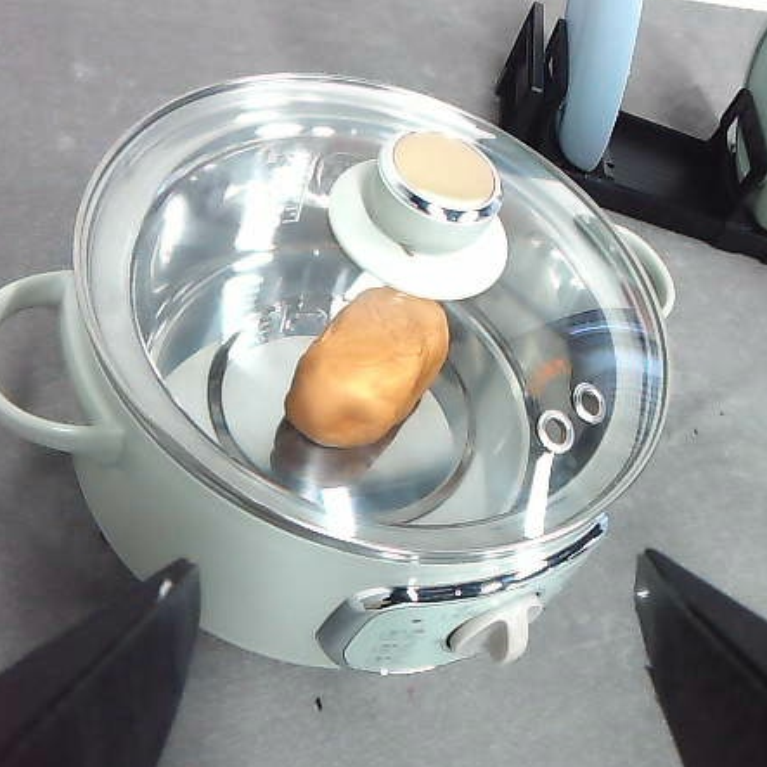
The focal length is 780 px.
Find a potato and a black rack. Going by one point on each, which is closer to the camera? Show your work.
Potato: pixel (366, 371), depth ≈ 33.4 cm
Black rack: pixel (658, 175), depth ≈ 67.0 cm
Comparison: 33.4 < 67.0
Closer: potato
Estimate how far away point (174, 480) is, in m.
0.256
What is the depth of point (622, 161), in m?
0.665
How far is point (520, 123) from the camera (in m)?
0.590
